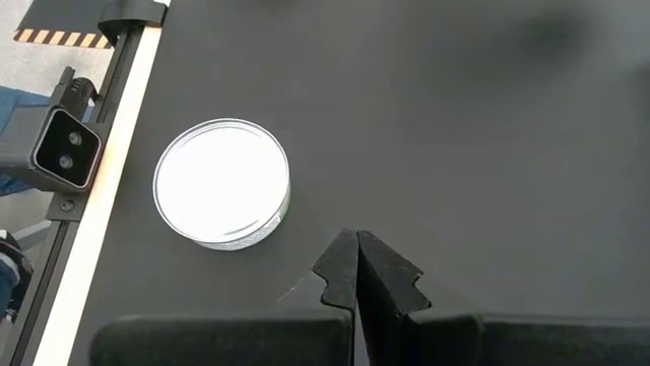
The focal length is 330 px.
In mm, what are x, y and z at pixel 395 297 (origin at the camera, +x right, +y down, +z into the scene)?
(13, 22, 64)

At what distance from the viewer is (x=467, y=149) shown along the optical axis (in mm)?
260

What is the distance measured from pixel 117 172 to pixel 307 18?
21.4 centimetres

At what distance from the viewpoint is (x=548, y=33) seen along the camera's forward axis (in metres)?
0.316

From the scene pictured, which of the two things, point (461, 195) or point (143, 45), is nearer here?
point (461, 195)

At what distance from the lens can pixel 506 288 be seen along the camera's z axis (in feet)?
0.717

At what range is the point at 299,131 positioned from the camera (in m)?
0.261

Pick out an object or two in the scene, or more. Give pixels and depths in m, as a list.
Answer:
- white-topped tin (221, 182): 0.206 m

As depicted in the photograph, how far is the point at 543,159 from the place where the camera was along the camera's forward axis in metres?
0.260

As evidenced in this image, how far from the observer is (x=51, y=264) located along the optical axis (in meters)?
0.215

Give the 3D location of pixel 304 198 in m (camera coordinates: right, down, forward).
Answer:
(-0.017, 0.009, 0.239)

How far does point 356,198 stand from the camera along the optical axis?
0.241m

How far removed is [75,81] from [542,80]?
381 millimetres

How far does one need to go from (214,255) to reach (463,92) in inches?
9.49

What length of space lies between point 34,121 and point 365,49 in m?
0.250

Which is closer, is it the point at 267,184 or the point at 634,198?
the point at 267,184

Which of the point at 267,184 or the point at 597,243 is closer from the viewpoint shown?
the point at 267,184

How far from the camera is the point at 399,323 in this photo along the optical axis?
6.1 cm
